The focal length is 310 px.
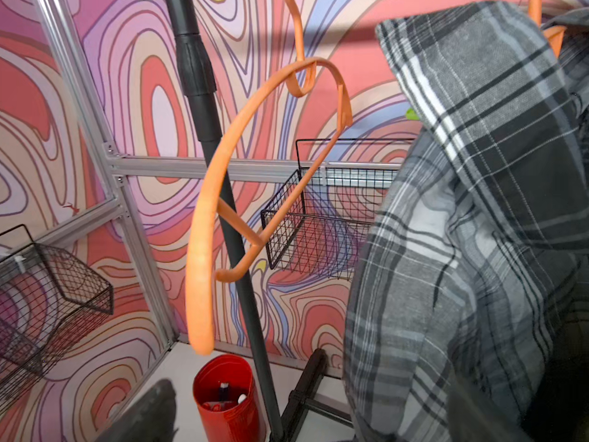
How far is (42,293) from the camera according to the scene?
1.920ft

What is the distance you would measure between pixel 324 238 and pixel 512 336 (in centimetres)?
47.0

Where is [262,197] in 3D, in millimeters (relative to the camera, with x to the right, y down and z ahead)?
(-62, -45, 632)

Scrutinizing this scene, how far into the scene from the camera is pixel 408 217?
13.6 cm

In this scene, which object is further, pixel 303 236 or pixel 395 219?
pixel 303 236

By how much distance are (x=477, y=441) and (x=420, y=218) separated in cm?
8.3

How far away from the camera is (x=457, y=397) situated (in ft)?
0.26

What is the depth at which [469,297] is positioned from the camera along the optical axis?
5.32 inches

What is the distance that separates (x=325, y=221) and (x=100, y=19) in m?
0.52

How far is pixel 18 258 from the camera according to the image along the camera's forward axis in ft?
1.76

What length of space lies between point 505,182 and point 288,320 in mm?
669

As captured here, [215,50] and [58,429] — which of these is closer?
[215,50]

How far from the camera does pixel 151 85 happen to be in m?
0.60

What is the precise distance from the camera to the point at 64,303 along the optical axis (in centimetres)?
63.1

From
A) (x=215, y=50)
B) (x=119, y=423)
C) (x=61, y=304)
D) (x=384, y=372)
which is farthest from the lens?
(x=61, y=304)

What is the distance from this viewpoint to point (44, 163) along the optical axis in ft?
1.95

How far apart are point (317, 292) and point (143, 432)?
621 mm

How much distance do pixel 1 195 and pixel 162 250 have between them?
1.017 feet

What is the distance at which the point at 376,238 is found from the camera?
5.38 inches

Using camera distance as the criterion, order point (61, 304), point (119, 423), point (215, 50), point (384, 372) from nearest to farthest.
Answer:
point (119, 423), point (384, 372), point (215, 50), point (61, 304)

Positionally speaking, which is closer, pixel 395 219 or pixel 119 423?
pixel 119 423

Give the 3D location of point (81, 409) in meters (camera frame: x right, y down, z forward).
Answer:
(-0.443, 0.367, 0.689)

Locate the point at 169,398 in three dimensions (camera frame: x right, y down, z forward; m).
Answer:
(-0.033, 0.044, 0.086)
